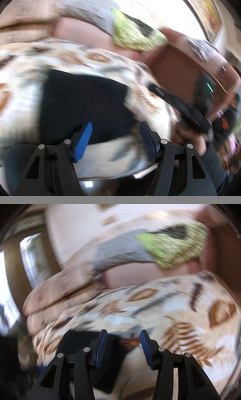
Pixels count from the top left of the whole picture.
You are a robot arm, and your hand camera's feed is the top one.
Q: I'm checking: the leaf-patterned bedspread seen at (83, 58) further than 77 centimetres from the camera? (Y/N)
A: N
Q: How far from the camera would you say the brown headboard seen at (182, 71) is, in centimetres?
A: 60.7 centimetres
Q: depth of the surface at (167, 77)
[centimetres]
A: 71.2 centimetres
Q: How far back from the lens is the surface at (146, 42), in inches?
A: 26.0 inches
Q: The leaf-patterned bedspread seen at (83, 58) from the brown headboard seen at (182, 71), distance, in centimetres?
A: 69.2 centimetres
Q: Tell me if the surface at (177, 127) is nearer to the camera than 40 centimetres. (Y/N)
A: Y
